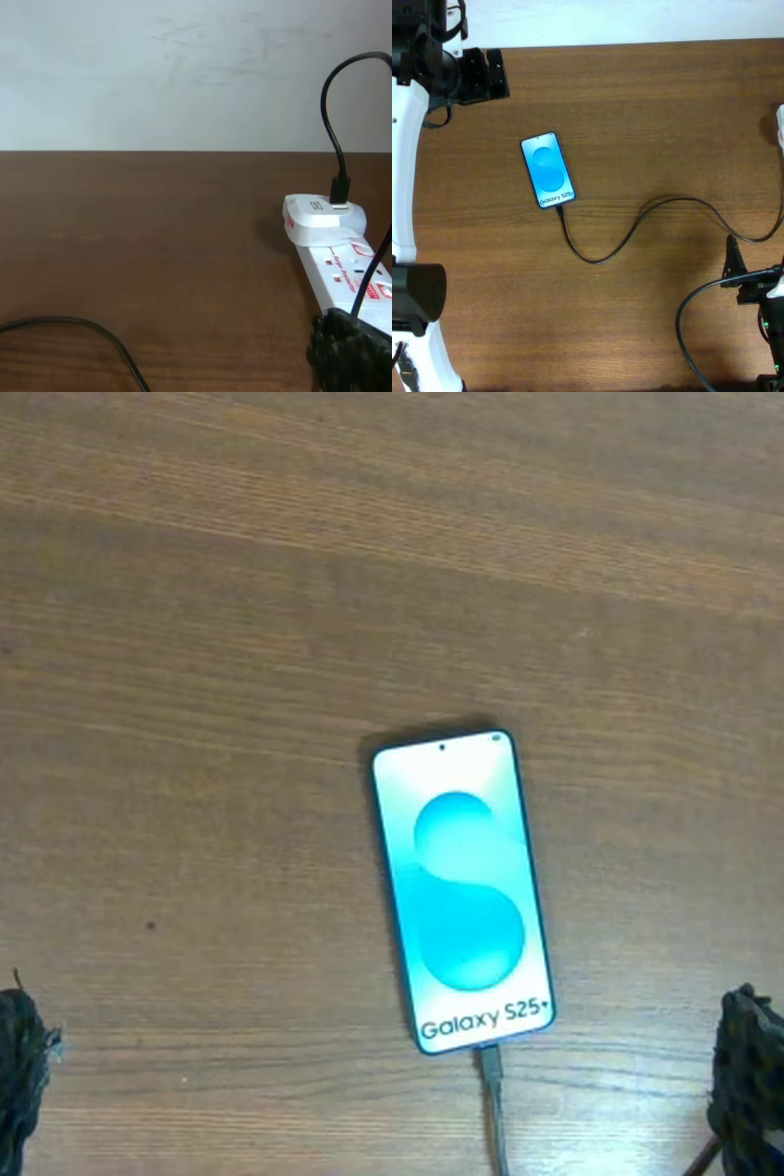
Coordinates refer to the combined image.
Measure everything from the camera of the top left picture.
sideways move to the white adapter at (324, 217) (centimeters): right: 16.5
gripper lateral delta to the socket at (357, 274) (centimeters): right: 18.3
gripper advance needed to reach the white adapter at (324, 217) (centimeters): 22.8
